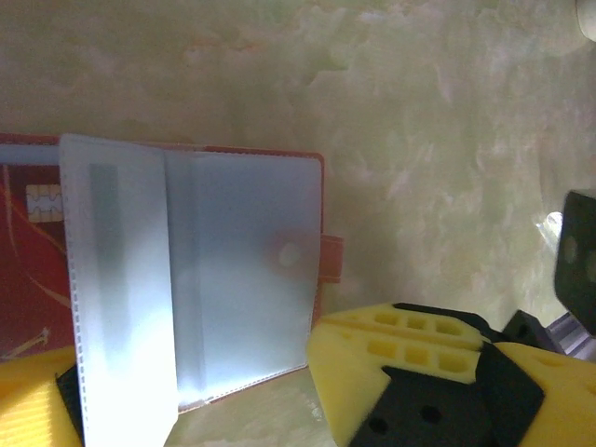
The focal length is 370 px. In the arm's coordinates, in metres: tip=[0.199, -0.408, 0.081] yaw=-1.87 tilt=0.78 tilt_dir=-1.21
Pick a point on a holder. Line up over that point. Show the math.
Holder: pixel (243, 270)
Going straight down, the gripper lands at: (216, 294)
Offset right in the picture ≈ 0.010 m
Offset up in the picture ≈ 0.008 m
Picture right, in the arm's axes = (cos(yaw), sin(yaw)) = (cos(-1.87), sin(-1.87)) = (-0.295, -0.956)
Picture up, in the arm's axes = (-sin(yaw), cos(yaw)) = (0.956, -0.295)
Move = offset right × picture right + offset up × picture up = 0.010 × (-0.295, -0.956) + 0.008 × (0.956, -0.295) = (0.005, -0.012) m
Goal = tip + move = (0.199, -0.408) + (0.005, -0.012) = (0.204, -0.420) m
Distance to move = √(0.005² + (-0.012)²) = 0.013 m
Lined up before moving (within 0.02 m)? 0.013 < 0.02, so yes
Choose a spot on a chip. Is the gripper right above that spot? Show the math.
Chip: pixel (44, 203)
Going straight down, the gripper lands at: (216, 294)
Offset right in the picture ≈ -0.052 m
Offset up in the picture ≈ 0.034 m
Picture right, in the arm's axes = (cos(yaw), sin(yaw)) = (cos(-1.87), sin(-1.87)) = (-0.295, -0.956)
Picture up, in the arm's axes = (-sin(yaw), cos(yaw)) = (0.956, -0.295)
Move = offset right × picture right + offset up × picture up = -0.052 × (-0.295, -0.956) + 0.034 × (0.956, -0.295) = (0.048, 0.040) m
Goal = tip + move = (0.199, -0.408) + (0.048, 0.040) = (0.247, -0.368) m
Distance to move = √(0.048² + 0.040²) = 0.062 m
Lined up (within 0.02 m)? 0.062 ≥ 0.02, so no
